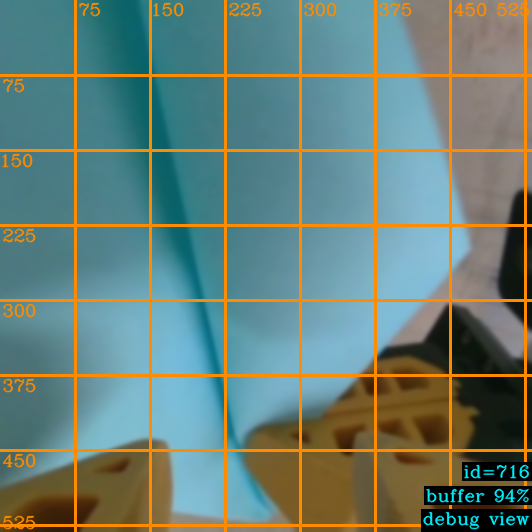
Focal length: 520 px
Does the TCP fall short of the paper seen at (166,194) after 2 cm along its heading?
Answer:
Yep.
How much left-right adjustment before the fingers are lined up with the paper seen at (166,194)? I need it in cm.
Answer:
Close to 1.9 cm to the left.
